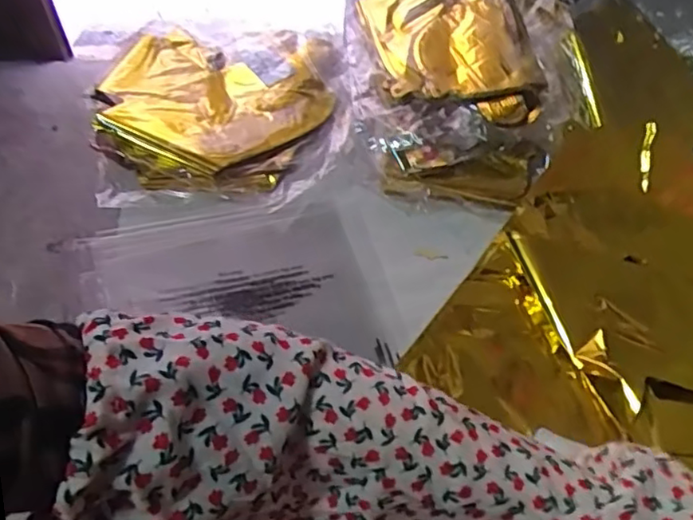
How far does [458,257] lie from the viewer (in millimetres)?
528

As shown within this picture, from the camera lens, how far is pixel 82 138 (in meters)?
1.589

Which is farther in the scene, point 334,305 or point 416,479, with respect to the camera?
point 334,305

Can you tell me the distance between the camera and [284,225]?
1.746ft

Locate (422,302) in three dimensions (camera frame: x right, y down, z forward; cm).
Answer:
(6.2, 3.5, 50.1)

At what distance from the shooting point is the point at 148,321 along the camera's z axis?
0.953ft

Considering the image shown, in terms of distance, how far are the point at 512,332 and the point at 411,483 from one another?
22.0 centimetres

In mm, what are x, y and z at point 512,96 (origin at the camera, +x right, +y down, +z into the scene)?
(146, -144, 540)

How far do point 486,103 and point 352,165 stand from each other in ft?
0.427

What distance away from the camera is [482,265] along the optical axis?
523 millimetres

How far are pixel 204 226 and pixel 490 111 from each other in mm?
266

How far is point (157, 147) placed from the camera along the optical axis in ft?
1.761

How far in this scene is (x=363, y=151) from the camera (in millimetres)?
547

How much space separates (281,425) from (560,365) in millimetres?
284

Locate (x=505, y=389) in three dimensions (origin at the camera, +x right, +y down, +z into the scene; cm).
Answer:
(12.1, 9.8, 46.5)

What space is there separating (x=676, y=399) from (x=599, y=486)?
7.02 inches

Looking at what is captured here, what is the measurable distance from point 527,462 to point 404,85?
14.04 inches

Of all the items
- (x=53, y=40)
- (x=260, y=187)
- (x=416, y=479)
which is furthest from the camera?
(x=53, y=40)

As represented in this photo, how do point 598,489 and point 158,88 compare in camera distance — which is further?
point 158,88

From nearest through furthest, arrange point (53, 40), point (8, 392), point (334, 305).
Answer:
point (8, 392), point (334, 305), point (53, 40)

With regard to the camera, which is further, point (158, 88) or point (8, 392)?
point (158, 88)

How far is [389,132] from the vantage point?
0.531 meters

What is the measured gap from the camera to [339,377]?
0.312 meters
